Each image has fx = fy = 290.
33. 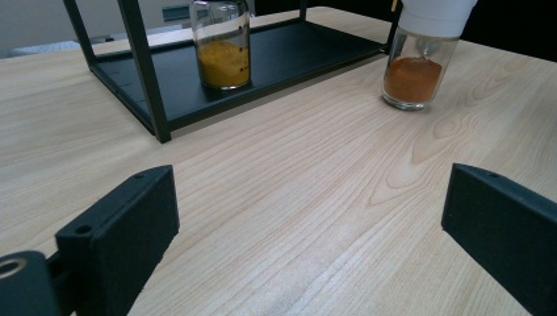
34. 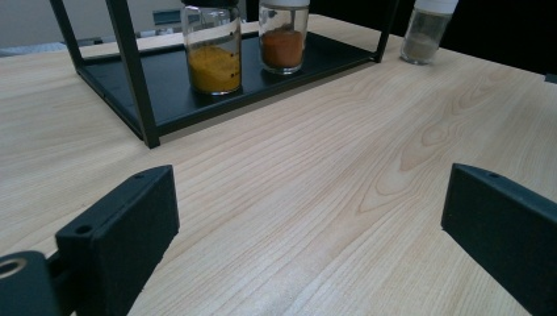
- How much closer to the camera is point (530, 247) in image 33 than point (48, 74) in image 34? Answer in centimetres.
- 28.5 cm
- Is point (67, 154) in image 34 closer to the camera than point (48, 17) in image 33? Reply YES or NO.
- YES
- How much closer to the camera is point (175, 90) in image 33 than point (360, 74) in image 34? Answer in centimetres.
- 11.5 cm
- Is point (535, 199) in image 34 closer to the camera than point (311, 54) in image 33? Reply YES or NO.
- YES
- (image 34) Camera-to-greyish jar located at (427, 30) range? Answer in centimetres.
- Roughly 44.1 cm
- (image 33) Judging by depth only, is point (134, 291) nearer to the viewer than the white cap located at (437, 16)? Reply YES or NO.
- YES
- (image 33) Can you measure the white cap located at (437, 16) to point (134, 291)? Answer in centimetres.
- Roughly 30.1 cm
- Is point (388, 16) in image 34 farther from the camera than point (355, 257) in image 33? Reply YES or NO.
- YES
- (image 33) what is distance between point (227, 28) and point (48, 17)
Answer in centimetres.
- Roughly 145.4 cm
